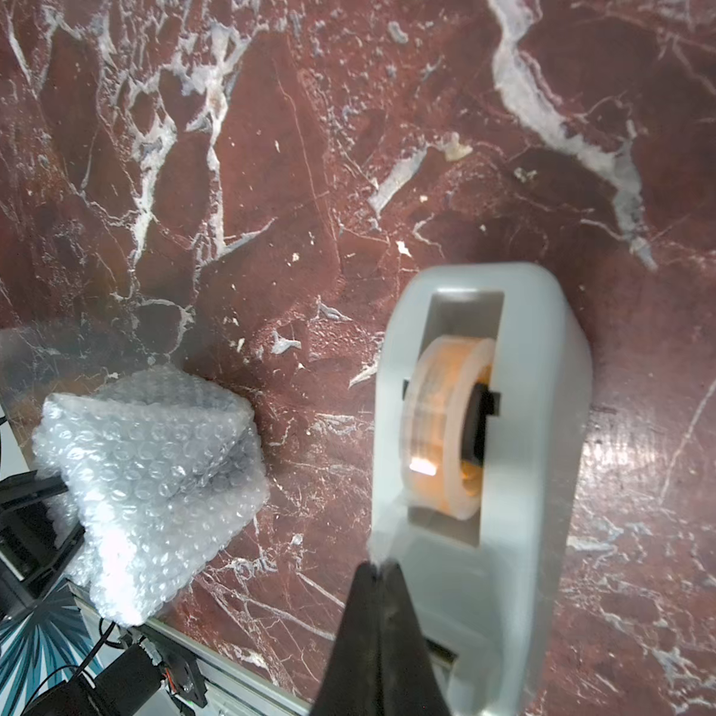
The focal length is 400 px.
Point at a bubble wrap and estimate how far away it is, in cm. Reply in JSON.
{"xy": [152, 446], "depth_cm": 22.2}
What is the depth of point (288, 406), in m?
0.255
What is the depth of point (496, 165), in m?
0.151
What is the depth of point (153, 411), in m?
0.231
